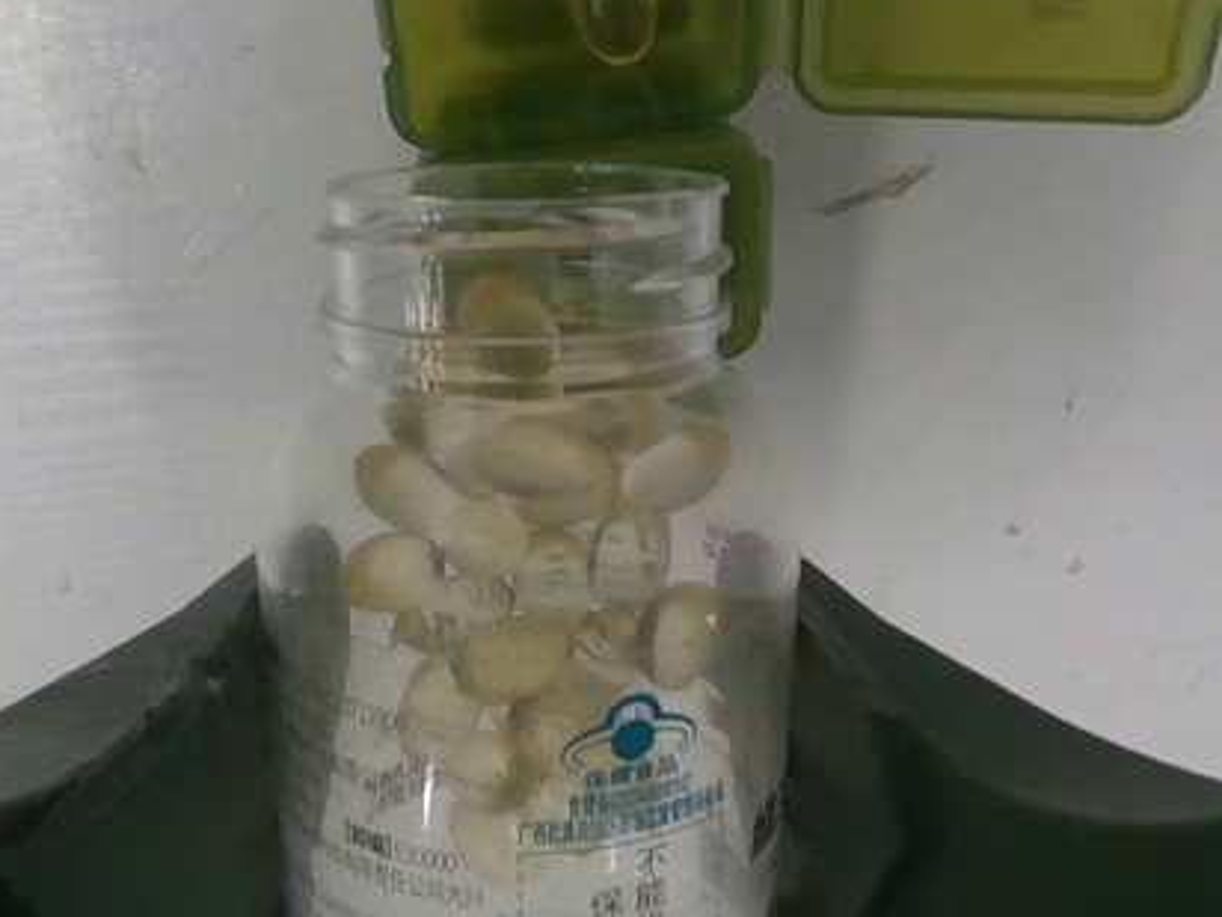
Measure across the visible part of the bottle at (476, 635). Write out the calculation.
True span ≈ 4.7 cm
Edges: (274, 635), (790, 635)
Apparent span = 790 - 274 = 516 px
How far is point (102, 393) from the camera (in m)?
0.164
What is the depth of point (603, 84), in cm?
12.4
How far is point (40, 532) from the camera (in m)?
0.177
